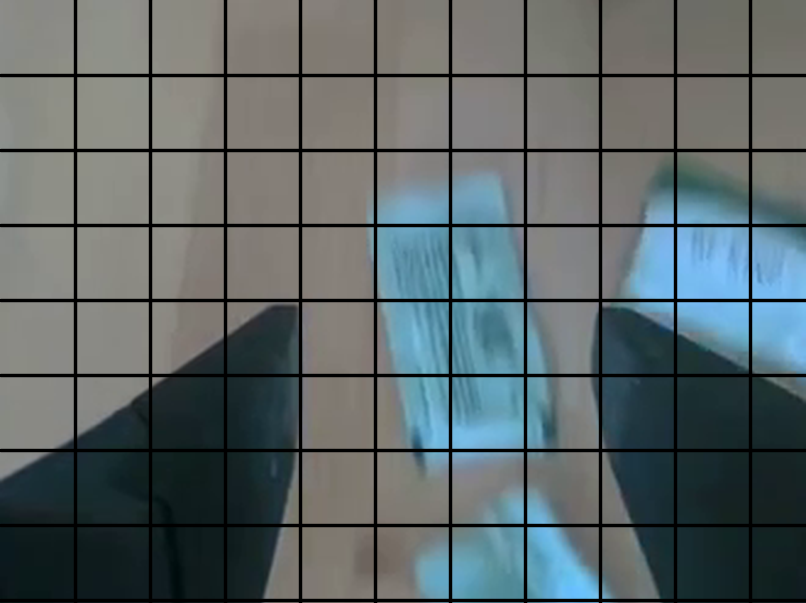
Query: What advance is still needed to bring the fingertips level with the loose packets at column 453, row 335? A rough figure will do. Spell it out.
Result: Six centimetres
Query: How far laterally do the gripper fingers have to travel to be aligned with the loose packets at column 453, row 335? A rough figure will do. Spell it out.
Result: Right: one centimetre
